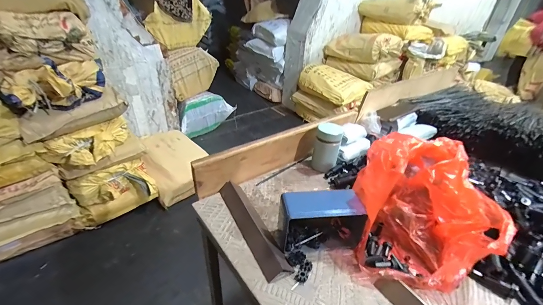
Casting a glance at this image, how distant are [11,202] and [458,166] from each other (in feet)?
5.942

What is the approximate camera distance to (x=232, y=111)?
2.612 meters

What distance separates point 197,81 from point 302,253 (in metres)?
2.118

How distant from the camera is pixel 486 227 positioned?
0.442 m

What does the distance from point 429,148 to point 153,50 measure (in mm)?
2009

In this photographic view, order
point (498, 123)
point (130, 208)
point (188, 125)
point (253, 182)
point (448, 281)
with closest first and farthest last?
1. point (448, 281)
2. point (253, 182)
3. point (498, 123)
4. point (130, 208)
5. point (188, 125)

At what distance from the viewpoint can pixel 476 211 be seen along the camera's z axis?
0.444 m

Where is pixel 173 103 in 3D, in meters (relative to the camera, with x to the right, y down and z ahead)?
(-0.840, -0.415, 2.246)

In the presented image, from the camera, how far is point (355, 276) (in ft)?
1.483

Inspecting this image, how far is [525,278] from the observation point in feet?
1.471

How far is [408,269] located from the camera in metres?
0.458

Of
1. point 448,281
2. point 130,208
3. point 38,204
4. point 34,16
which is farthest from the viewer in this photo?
point 130,208

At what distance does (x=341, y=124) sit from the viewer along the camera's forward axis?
78.9cm

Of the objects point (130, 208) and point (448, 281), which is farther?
point (130, 208)

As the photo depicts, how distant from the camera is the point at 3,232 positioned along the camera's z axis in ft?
4.332

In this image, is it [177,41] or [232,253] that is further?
[177,41]

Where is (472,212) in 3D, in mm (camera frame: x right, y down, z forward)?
(339, 101, 444)

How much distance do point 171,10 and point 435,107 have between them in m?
1.873

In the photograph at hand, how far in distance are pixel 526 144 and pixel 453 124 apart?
17.7cm

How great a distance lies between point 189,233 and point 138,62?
4.374 feet

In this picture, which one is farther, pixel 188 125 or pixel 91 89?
pixel 188 125

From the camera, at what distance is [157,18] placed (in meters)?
1.871

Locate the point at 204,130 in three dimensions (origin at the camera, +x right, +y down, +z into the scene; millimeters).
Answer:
(-657, -221, 2585)
